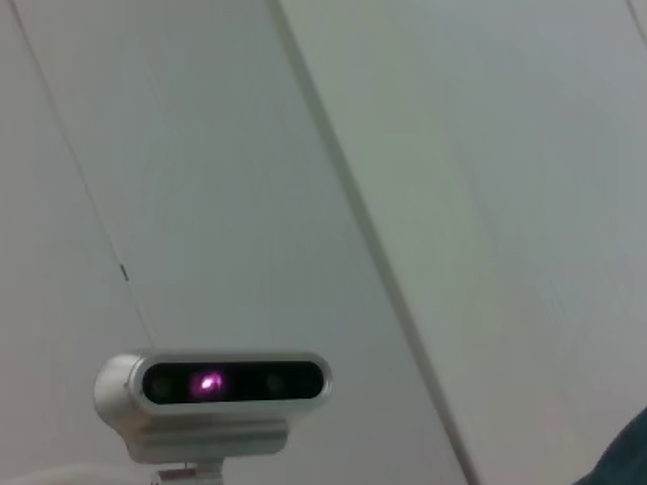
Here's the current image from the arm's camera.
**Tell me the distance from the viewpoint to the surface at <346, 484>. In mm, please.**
The distance between the lens and the surface at <346, 484> is 1461 millimetres.

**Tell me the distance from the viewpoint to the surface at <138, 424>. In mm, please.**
The distance between the lens and the surface at <138, 424> is 374 millimetres.

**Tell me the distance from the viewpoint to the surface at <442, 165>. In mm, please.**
The distance between the lens and the surface at <442, 165> is 1112 millimetres.

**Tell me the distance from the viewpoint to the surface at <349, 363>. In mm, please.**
The distance between the lens and the surface at <349, 363> is 1475 millimetres.

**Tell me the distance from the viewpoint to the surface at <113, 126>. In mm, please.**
The distance between the lens and the surface at <113, 126> is 1479 millimetres.

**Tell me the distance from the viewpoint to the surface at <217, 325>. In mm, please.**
The distance between the lens and the surface at <217, 325> is 1466 millimetres.

